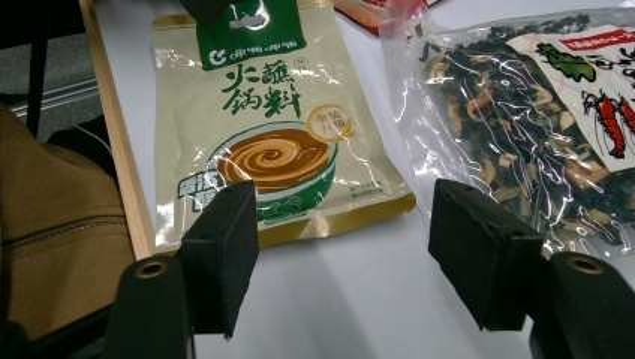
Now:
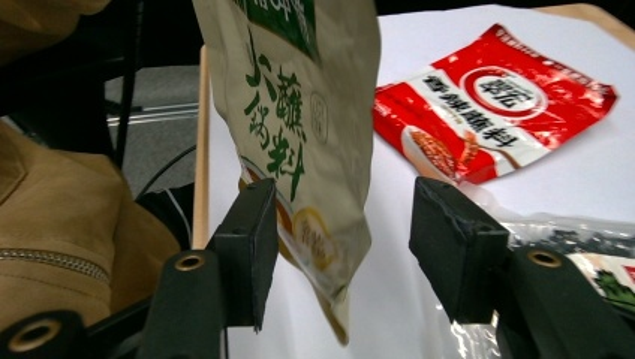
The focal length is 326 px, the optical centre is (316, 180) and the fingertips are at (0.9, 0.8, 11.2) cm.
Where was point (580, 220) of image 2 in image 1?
[511, 19]
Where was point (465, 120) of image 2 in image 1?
out of view
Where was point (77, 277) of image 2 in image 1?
out of view
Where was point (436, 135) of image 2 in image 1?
out of view
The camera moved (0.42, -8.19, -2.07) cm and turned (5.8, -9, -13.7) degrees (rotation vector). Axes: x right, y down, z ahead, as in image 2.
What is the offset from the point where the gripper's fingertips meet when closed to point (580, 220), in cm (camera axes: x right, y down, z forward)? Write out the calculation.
Match in image 1: (511, 19)
Lens distortion: small
Without the rotation = (511, 19) rotated by (-5.8, 9, 13.7) degrees = (612, 101)
Shift in y = 101 − 220 = -119 px
Pixels from centre = 101 − 180 = -79 px
Depth = (focal length × move down − pixels from centre × move ahead) / shift = (326 × (-8.19) − (-79) × (-2.07)) / (-119) = (-2669.94 − 163.53) / (-119) = -2833.47 / (-119) = 23.8 cm
Right of the camera ≈ 19.5 cm
Down from the camera ≈ 2.9 cm
From the fingertips = (right, down, depth) − fingertips = (19.5, 2.9, 23.8) − (0.9, 0.8, 11.2) = (18.6, 2.1, 12.6) cm
Is that point where the fingertips would close? no
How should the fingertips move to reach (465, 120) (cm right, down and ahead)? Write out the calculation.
Match in image 1: out of view, so can't triangulate
Estimated depth ≈ 30.6 cm
Right of the camera = (x − centre x) × depth / focal length = (465 − 316) × 30.6 / 326 = 14.0 cm
Down from the camera = (y − centre y) × depth / focal length = (120 − 180) × 30.6 / 326 = -5.6 cm
From the fingertips = (right, down, depth) − fingertips = (14.0, -5.6, 30.6) − (0.9, 0.8, 11.2) = (13.1, -6.4, 19.4) cm
Is that point where the fingertips would close? no
